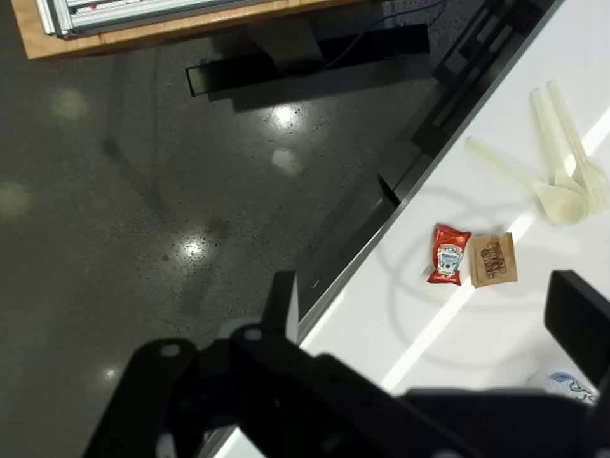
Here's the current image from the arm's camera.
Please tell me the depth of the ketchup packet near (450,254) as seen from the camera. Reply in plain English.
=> The ketchup packet near (450,254) has a depth from the camera of 50.1 centimetres.
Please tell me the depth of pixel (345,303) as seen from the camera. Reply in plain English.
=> Pixel (345,303) has a depth from the camera of 53.1 centimetres.
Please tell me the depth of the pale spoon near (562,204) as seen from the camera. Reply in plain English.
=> The pale spoon near (562,204) has a depth from the camera of 47.8 centimetres.
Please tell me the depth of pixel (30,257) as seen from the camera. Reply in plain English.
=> Pixel (30,257) has a depth from the camera of 149.5 centimetres.
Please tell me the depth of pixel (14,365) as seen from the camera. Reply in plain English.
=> Pixel (14,365) has a depth from the camera of 157.3 centimetres.
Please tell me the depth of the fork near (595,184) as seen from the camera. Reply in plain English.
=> The fork near (595,184) has a depth from the camera of 46.9 centimetres.
